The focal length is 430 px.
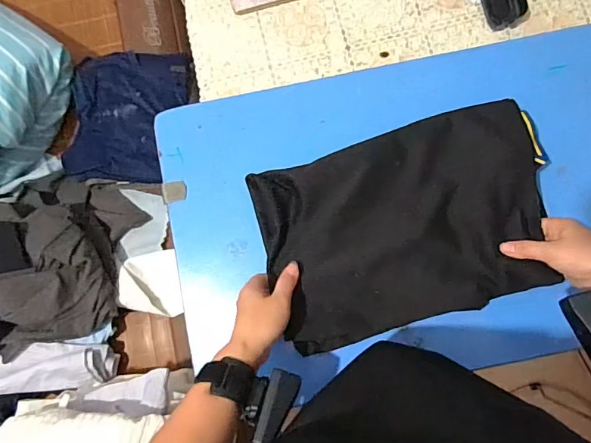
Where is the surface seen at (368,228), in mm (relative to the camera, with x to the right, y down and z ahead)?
(90, 9, 518)

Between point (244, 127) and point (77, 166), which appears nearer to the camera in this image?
point (244, 127)

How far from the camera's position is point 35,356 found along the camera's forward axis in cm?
84.1

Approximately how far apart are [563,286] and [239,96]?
489mm

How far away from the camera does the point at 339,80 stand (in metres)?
0.601

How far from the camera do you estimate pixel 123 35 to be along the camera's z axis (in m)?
1.028

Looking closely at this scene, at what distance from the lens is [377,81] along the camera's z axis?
588 mm

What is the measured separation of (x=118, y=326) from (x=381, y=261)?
2.018 ft

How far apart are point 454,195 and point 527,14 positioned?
0.973 feet

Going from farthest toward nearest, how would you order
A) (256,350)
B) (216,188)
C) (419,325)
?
(216,188)
(419,325)
(256,350)

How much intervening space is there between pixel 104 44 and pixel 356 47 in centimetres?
67.6

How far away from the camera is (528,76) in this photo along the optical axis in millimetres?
561

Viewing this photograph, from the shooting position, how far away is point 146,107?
0.935 m

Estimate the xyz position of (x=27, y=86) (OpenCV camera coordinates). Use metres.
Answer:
(-0.489, -0.246, 0.851)

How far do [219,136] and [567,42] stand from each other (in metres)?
0.486

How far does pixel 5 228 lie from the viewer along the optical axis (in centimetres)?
78.0

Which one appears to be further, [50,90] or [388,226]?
[50,90]

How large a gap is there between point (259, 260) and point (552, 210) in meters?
0.379

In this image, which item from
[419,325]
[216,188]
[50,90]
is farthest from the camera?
[50,90]

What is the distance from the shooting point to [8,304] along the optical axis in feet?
2.587

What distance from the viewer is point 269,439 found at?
1.289 feet

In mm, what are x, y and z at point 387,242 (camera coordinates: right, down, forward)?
(113, 27, 514)

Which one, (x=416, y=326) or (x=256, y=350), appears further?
(x=416, y=326)
